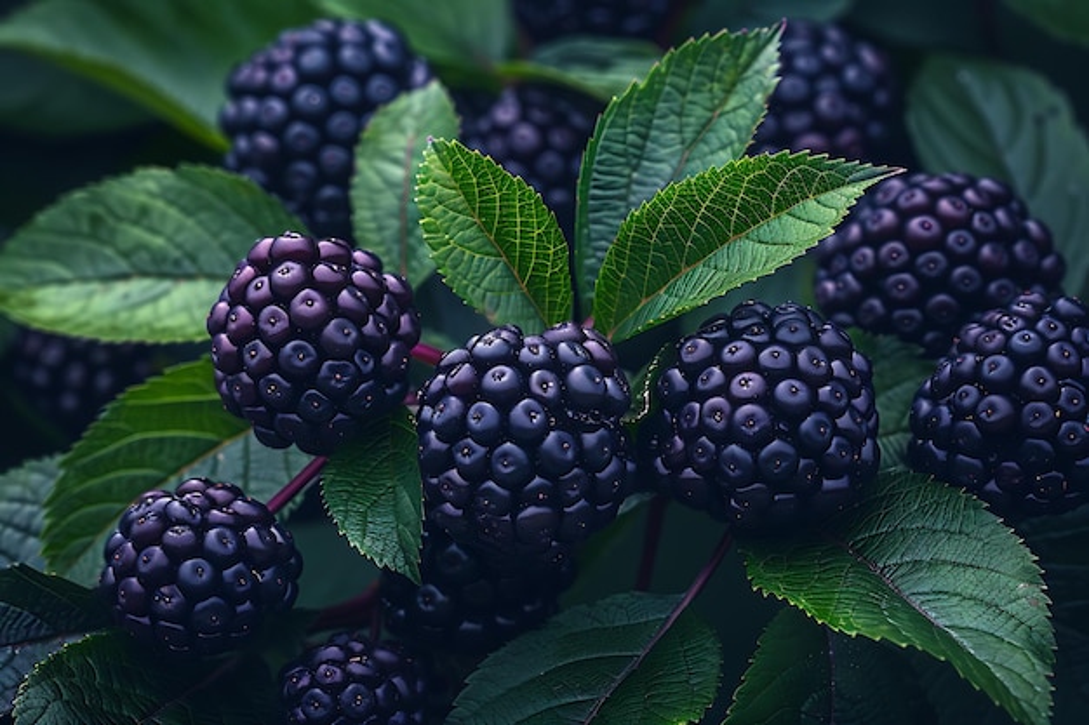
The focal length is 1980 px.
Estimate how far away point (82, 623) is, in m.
0.186
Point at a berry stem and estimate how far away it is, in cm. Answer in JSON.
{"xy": [651, 543], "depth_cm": 19.8}
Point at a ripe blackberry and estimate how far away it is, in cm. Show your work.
Position in the image: (933, 258)
Endpoints: (815, 282), (1049, 235)
Size in pixels = √((1049 - 815)² + (282 - 235)²) = 239 px
Physical size ≈ 2.4 cm
Distance = focal length · physical size / size in pixels = 1980 · 2.4 / 239 = 19.9 cm
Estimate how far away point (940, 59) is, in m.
0.241
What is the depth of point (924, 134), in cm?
23.2
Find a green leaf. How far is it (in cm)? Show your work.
Position in the image: (719, 235)
Endpoints: (594, 301), (886, 169)
Size in pixels = √((886 - 594)² + (301 - 169)²) = 320 px
Physical size ≈ 2.9 cm
Distance = focal length · physical size / size in pixels = 1980 · 2.9 / 320 = 17.9 cm
